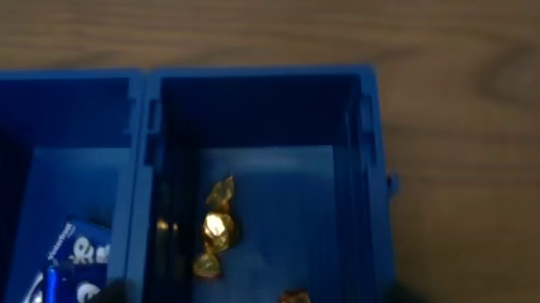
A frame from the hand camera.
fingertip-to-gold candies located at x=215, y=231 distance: 0.137 metres
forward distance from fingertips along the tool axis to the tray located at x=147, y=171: 0.077 metres
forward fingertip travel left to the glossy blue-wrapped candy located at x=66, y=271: 0.079 metres
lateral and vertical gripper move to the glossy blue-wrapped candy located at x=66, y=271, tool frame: Left by 0.095 metres, then down by 0.075 metres
